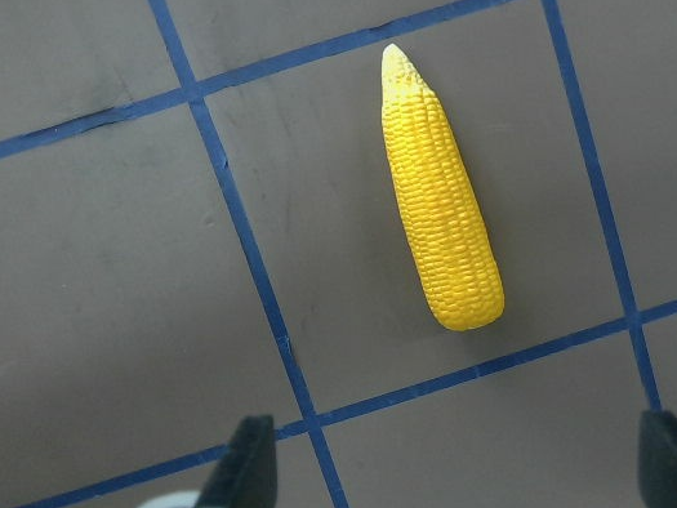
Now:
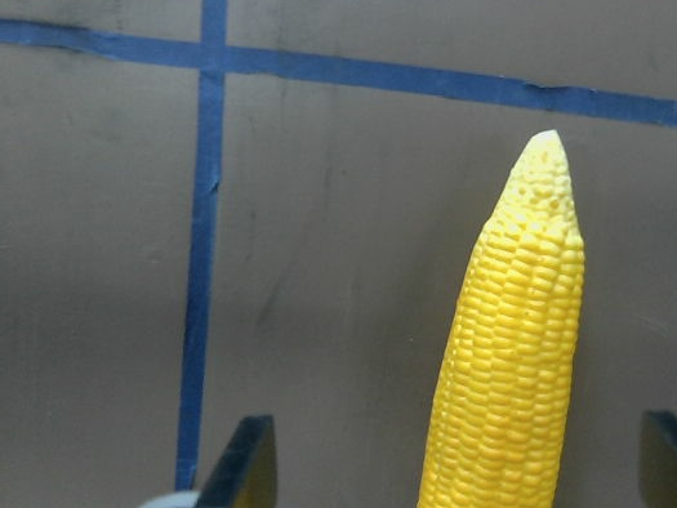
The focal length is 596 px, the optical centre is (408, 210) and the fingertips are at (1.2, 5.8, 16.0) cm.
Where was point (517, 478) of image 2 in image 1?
[457, 224]
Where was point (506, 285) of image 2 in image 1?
[403, 129]
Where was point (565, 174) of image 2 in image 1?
[407, 62]
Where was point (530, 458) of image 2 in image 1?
[458, 211]
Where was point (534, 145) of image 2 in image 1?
[385, 54]
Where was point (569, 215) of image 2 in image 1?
[419, 82]
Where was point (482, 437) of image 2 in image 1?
[429, 211]
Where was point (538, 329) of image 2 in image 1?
[429, 142]
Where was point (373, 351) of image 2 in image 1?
[358, 216]
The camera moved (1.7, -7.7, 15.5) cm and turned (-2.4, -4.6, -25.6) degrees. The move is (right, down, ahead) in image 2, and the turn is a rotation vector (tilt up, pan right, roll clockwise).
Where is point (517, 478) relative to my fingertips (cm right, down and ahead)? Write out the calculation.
Same point in image 1: (457, 224)
Lens distortion: small
Without the rotation = (457, 224) rotated by (2.4, 4.6, 25.6) degrees = (498, 230)
Disparity in y = 230 - 478 = -248 px
Pixels from centre = 230 - 210 = 20 px
Depth = (focal length · move down - pixels from centre · move ahead) / disparity = (596 · (-7.7) - 20 · 15.5) / (-248) = (-4589.2 - 310) / (-248) = -4899.2 / (-248) = 19.8 cm
Right of the camera = (x - centre x) · depth / focal length = (517 - 408) · 19.8 / 596 = 3.6 cm
Down from the camera = (y - centre y) · depth / focal length = (478 - 210) · 19.8 / 596 = 8.9 cm
From the fingertips = (right, down, depth) - fingertips = (3.6, 8.9, 19.8) - (1.2, 5.8, 16.0) = (2.4, 3.1, 3.8) cm
Would the fingertips close on that exact spot? no
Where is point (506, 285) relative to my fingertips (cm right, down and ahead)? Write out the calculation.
Same point in image 1: (403, 129)
Lens distortion: small
Without the rotation = (403, 129) rotated by (2.4, 4.6, 25.6) degrees = (491, 120)
Disparity in y = 120 - 285 = -165 px
Pixels from centre = 120 - 210 = -90 px
Depth = (focal length · move down - pixels from centre · move ahead) / disparity = (596 · (-7.7) - (-90) · 15.5) / (-165) = (-4589.2 - (-1395)) / (-165) = -3194.2 / (-165) = 19.4 cm
Right of the camera = (x - centre x) · depth / focal length = (506 - 408) · 19.4 / 596 = 3.2 cm
Down from the camera = (y - centre y) · depth / focal length = (285 - 210) · 19.4 / 596 = 2.4 cm
From the fingertips = (right, down, depth) - fingertips = (3.2, 2.4, 19.4) - (1.2, 5.8, 16.0) = (2.0, -3.4, 3.4) cm
Would the fingertips close on that exact spot? no
